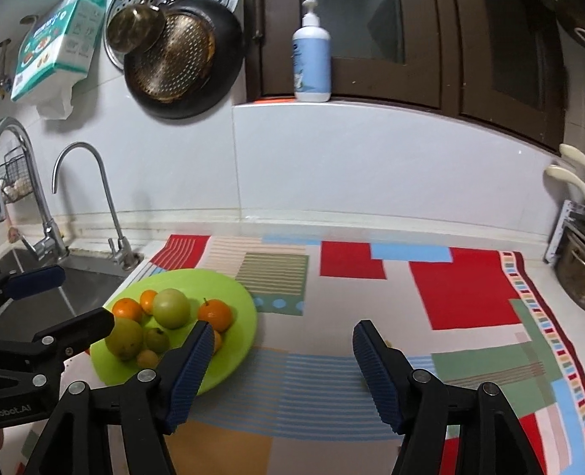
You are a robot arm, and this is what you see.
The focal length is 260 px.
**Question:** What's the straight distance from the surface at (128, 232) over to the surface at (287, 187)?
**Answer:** 36.9 centimeters.

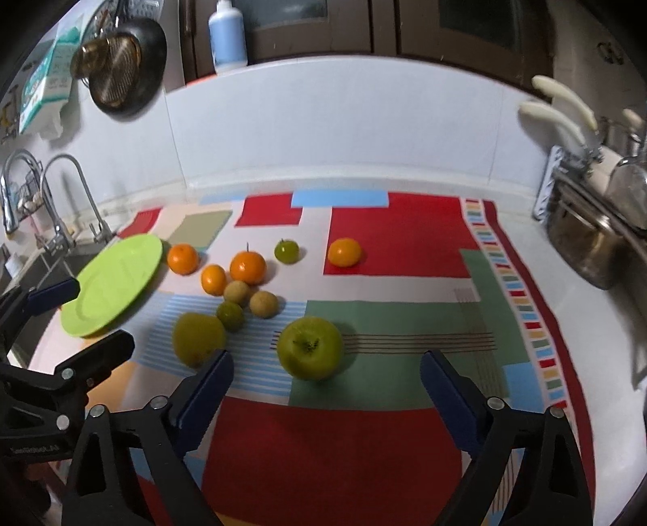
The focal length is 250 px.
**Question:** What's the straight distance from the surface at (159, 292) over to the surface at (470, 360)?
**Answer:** 35.4 centimeters.

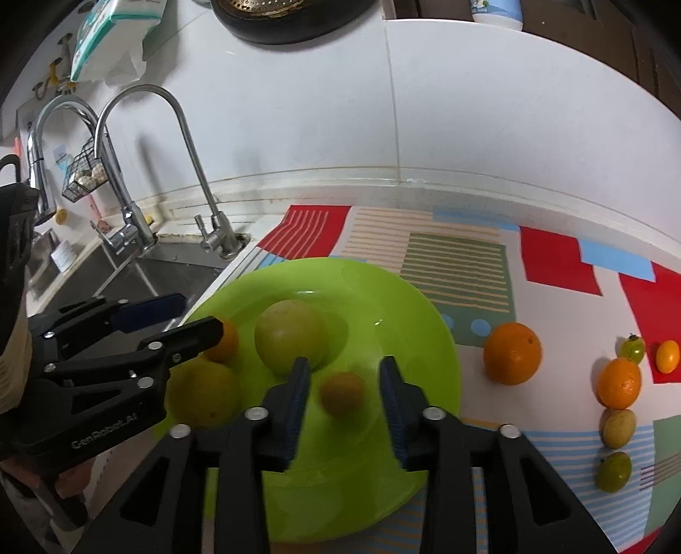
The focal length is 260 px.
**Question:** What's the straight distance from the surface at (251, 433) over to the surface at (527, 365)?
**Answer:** 15.0 centimeters.

